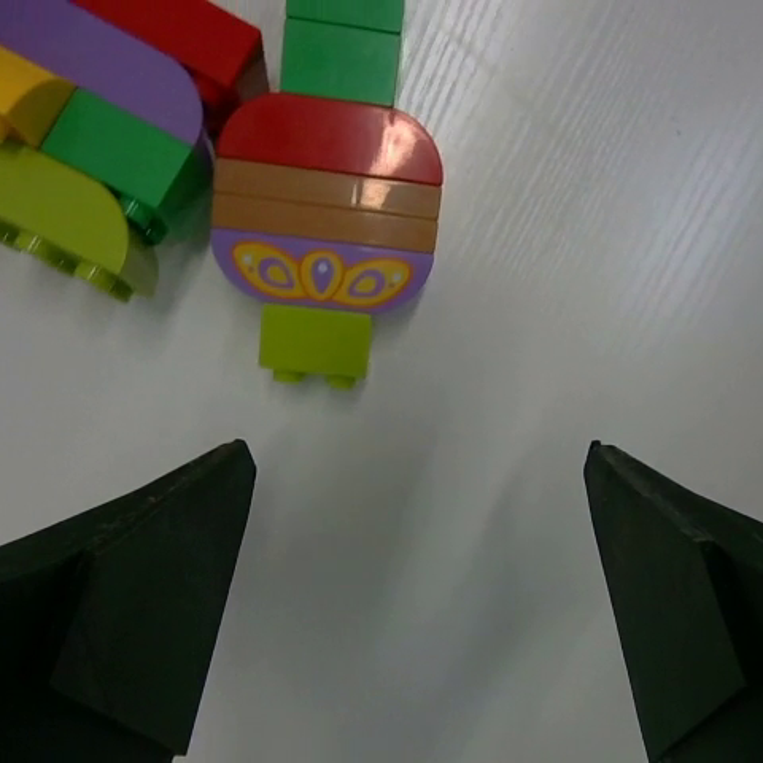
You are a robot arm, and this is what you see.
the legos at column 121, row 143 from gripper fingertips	11.0 cm.
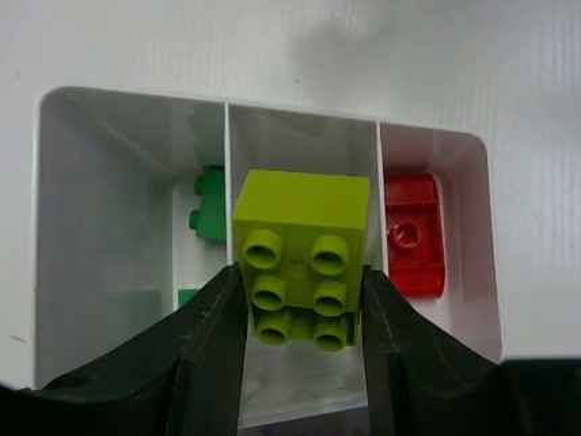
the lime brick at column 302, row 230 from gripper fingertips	3.0 cm.
